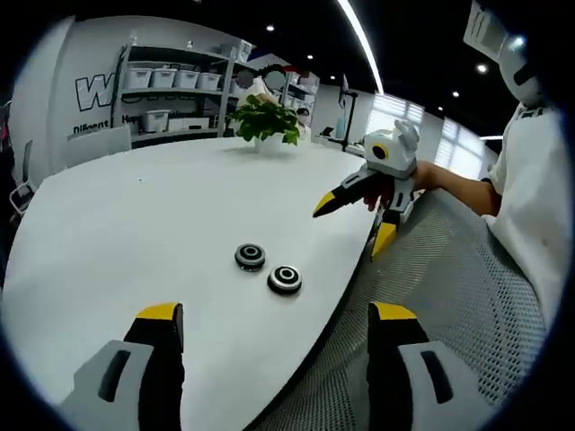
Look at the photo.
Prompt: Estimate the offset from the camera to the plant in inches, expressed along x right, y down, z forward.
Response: (-3.8, -18.6, 32.0)

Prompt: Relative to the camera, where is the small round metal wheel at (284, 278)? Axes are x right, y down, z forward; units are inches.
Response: (0.1, 3.0, 9.0)

